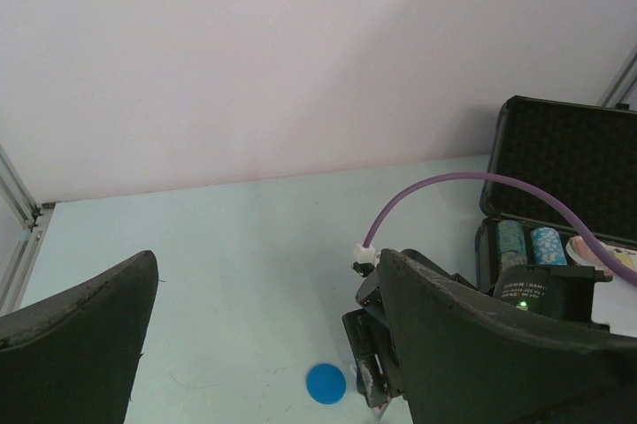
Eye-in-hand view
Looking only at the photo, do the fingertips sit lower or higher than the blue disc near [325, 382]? higher
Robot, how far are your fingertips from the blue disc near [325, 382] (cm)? 39.6 cm
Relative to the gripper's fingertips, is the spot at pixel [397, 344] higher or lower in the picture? lower
